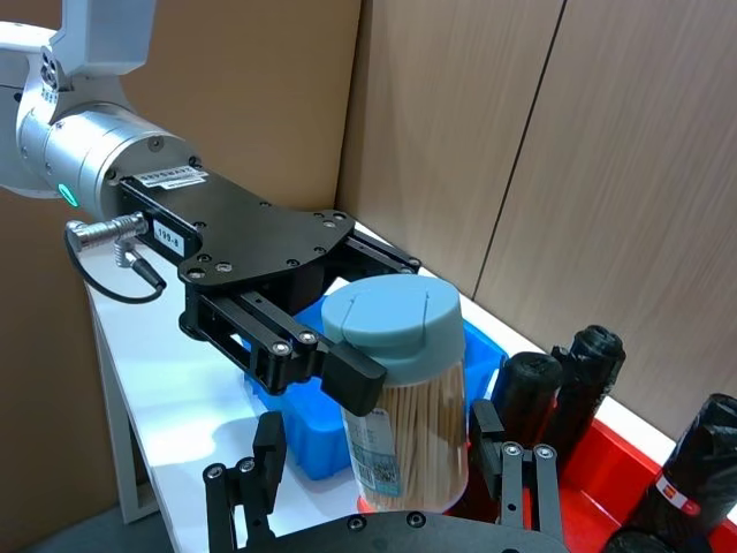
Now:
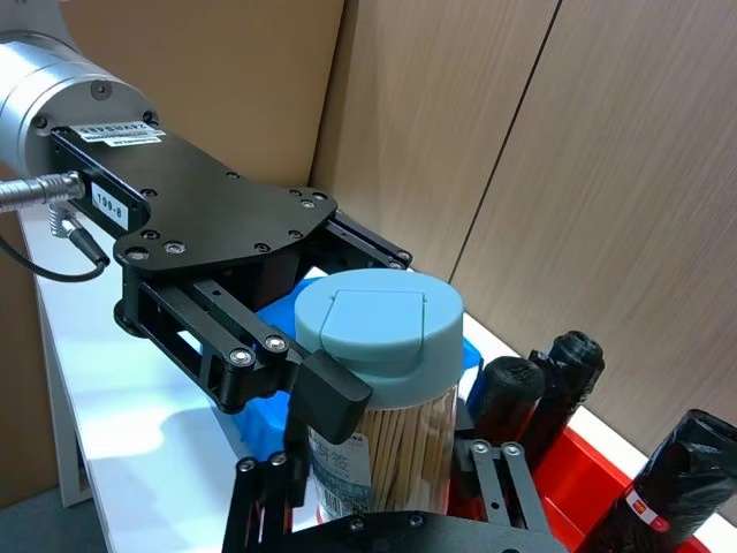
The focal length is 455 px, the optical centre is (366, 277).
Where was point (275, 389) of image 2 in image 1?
[310, 376]
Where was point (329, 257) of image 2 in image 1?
[351, 268]
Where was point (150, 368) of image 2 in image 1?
[200, 383]
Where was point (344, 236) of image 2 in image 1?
[362, 249]
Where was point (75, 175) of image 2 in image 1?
[140, 215]
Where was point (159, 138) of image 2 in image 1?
[203, 179]
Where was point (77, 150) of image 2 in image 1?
[141, 194]
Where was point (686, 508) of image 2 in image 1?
[715, 490]
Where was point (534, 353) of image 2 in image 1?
[556, 348]
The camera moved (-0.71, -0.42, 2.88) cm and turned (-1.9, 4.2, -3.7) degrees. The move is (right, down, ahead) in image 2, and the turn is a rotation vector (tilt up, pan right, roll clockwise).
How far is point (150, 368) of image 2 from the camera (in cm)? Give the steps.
In image 1: (200, 383)
Lens distortion: small
With the camera's turn undone = (200, 383) rotated by (1.9, -4.2, 3.7) degrees = (156, 358)
Disparity in y = 358 − 368 = -10 px
Pixels from centre = 358 − 277 = 81 px
Depth = (focal length × move down − pixels from centre × move ahead) ÷ disparity = (455 × (-0.42) − 81 × 2.88) ÷ (-10) = (-191.1 − 233.28) ÷ (-10) = -424.38 ÷ (-10) = 42.4 cm
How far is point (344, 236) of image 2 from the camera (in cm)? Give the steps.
In image 1: (362, 249)
Lens distortion: small
With the camera's turn undone = (362, 249) rotated by (1.9, -4.2, 3.7) degrees = (331, 232)
Disparity in x = 331 − 344 = -13 px
Pixels from centre = 331 − 366 = -35 px
Depth = (focal length × move right − pixels from centre × move ahead) ÷ disparity = (455 × (-0.71) − (-35) × 2.88) ÷ (-13) = (-323.05 − (-100.8)) ÷ (-13) = -222.25 ÷ (-13) = 17.1 cm
